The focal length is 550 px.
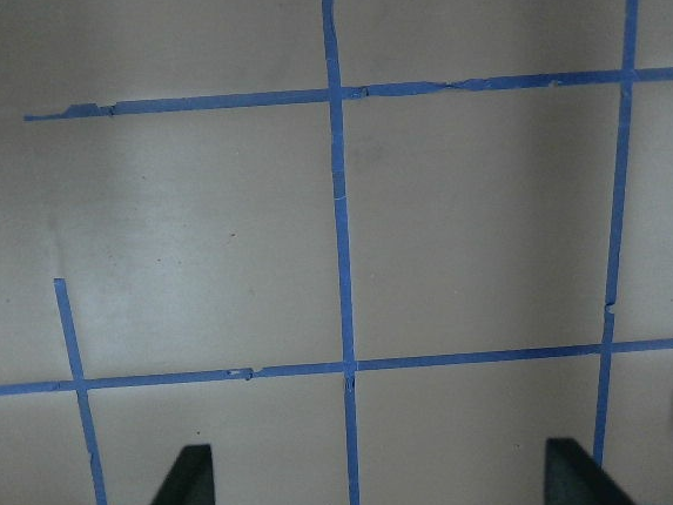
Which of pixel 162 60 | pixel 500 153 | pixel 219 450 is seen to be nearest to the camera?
pixel 162 60

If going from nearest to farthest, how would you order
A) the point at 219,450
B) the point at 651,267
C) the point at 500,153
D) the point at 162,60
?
the point at 162,60, the point at 500,153, the point at 651,267, the point at 219,450

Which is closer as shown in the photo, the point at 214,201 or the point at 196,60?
the point at 196,60

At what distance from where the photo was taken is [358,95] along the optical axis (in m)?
0.44

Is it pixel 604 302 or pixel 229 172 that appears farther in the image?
pixel 604 302

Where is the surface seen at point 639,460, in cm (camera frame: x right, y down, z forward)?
(30.6, 21.1, 54.8)

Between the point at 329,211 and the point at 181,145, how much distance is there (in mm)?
133

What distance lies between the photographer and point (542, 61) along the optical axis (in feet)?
1.44

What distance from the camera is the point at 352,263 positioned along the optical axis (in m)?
0.48

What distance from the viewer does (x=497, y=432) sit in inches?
20.93

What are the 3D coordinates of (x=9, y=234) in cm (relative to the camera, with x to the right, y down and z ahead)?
(-27.6, -1.5, 46.0)

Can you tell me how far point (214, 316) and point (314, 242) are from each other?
11.2cm

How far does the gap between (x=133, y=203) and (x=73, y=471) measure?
0.27 metres

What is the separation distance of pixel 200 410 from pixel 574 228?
1.242 feet

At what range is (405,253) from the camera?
47.9cm

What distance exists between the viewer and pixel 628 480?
554 mm

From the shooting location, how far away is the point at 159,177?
1.485ft

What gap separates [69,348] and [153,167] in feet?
0.60

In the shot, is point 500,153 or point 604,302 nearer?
point 500,153

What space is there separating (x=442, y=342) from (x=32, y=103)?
40.1 cm

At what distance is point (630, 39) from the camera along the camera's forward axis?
437mm

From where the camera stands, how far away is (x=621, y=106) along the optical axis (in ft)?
1.48

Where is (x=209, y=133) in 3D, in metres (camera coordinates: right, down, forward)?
(-0.103, -0.097, 0.445)
